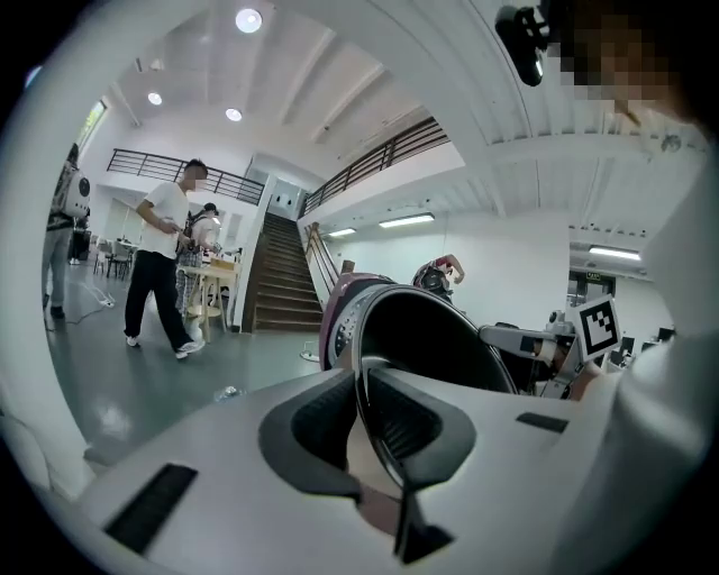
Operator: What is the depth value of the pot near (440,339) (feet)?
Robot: ~0.6ft
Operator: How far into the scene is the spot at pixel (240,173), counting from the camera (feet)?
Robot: ~14.1ft
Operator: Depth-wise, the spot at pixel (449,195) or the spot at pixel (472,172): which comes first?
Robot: the spot at pixel (472,172)
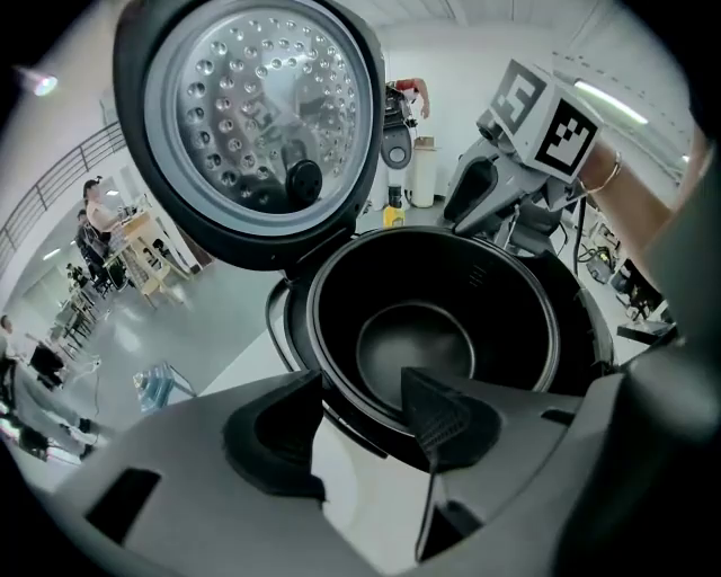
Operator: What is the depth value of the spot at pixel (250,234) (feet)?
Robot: ~0.4ft
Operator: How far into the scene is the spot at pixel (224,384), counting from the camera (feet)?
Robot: ~0.9ft
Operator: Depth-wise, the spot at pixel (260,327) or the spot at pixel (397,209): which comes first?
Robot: the spot at pixel (397,209)
